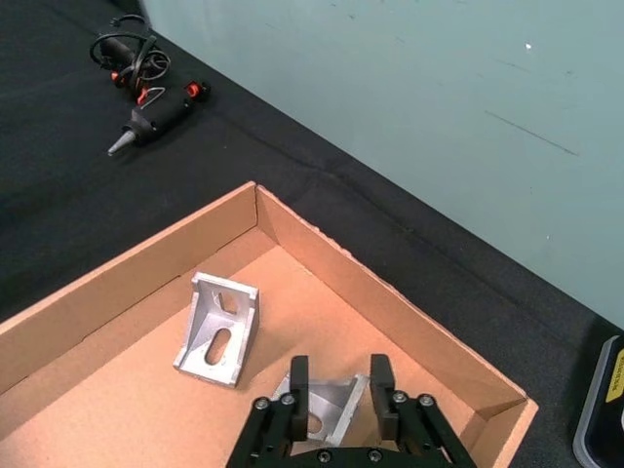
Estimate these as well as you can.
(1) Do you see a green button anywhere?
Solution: No.
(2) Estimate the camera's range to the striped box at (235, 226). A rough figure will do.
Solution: No striped box in this image.
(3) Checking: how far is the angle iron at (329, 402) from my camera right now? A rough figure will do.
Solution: 0.19 m.
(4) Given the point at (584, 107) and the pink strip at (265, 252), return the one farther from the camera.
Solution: Pink strip not visible.
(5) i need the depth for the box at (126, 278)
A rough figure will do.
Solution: 0.21 m.
